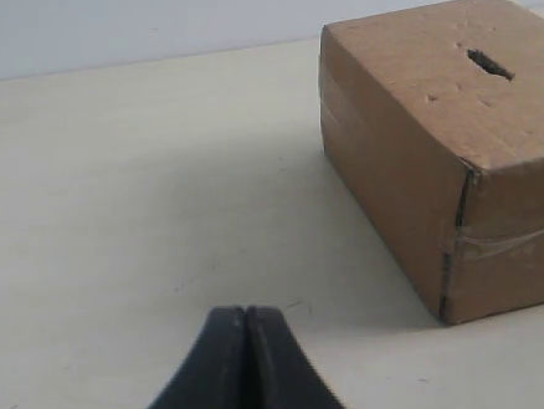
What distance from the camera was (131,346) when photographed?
340mm

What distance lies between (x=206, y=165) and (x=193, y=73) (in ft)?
0.582

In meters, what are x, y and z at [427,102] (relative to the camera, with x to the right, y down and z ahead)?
(0.081, -0.053, 0.323)

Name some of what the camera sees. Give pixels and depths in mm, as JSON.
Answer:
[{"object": "box", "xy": [508, 190], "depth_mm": 280}]

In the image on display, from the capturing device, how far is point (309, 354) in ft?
1.076

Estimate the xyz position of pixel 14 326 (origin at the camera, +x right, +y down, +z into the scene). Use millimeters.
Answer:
(-152, 72, 358)

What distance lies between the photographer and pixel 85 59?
64.5cm

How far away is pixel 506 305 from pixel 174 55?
454mm

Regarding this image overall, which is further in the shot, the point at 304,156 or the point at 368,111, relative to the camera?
the point at 304,156

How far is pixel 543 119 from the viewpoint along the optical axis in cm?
30.2

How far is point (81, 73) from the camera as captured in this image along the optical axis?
2.115 feet

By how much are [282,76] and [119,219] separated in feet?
0.821

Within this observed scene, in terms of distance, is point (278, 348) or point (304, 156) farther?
point (304, 156)

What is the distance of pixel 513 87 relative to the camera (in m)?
0.331

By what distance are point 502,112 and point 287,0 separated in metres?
0.391

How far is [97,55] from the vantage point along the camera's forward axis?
645 mm

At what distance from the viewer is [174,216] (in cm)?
43.2

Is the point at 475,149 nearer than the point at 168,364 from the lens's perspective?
Yes
